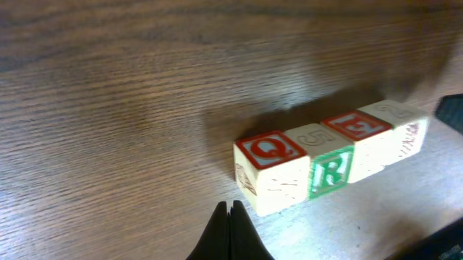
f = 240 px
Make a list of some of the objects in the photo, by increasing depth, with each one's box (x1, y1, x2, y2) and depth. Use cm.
wooden alphabet block: [234, 131, 310, 216], 11.1 cm
wooden alphabet block: [284, 124, 354, 199], 12.3 cm
wooden alphabet block: [322, 111, 392, 183], 13.0 cm
wooden alphabet block: [358, 100, 429, 165], 13.9 cm

